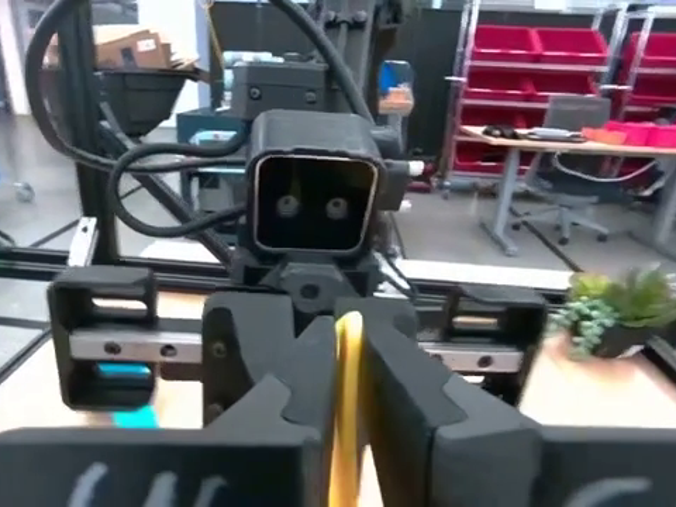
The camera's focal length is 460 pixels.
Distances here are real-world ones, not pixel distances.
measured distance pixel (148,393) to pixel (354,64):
0.3 meters
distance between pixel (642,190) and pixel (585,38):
1.4 meters
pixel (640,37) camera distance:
3.8 meters
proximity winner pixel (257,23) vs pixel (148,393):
pixel (148,393)
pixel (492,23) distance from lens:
3.9 meters
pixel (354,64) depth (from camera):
0.3 meters
